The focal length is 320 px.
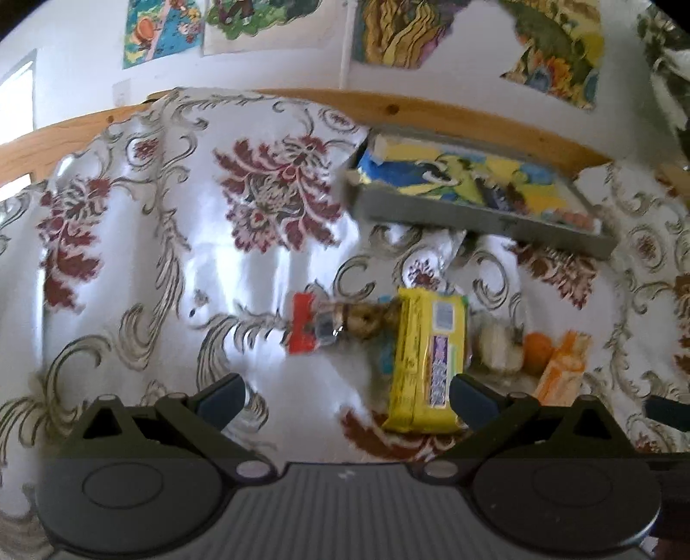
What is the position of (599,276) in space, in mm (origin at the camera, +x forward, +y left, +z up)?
(302, -307, 28)

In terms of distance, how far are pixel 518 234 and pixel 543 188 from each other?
0.719ft

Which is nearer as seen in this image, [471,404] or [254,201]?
[471,404]

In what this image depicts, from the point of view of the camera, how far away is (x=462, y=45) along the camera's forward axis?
43.2 centimetres

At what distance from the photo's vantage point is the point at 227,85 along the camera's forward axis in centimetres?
51.1

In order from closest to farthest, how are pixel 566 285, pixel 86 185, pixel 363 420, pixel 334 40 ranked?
pixel 363 420
pixel 86 185
pixel 566 285
pixel 334 40

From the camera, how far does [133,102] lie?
0.524 metres

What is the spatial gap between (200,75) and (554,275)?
72.5 centimetres

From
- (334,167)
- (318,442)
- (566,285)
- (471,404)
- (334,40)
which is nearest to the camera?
(471,404)

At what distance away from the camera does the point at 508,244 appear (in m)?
0.331

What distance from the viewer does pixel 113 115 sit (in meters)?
0.353

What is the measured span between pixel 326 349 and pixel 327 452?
0.089m

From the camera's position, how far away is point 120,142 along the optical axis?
0.895 ft

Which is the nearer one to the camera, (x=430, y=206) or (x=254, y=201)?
(x=254, y=201)

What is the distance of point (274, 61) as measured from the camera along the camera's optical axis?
0.483 metres

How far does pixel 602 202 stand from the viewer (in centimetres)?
37.5

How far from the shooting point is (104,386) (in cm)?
15.5

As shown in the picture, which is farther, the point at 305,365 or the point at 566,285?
the point at 566,285

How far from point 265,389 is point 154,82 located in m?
0.735

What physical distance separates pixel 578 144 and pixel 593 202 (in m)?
0.161

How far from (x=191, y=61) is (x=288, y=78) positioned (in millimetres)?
232

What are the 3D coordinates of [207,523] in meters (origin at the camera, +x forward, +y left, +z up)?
(0.040, 0.024, -0.038)

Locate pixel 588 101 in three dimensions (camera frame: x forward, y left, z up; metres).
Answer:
(0.435, -0.515, 0.423)
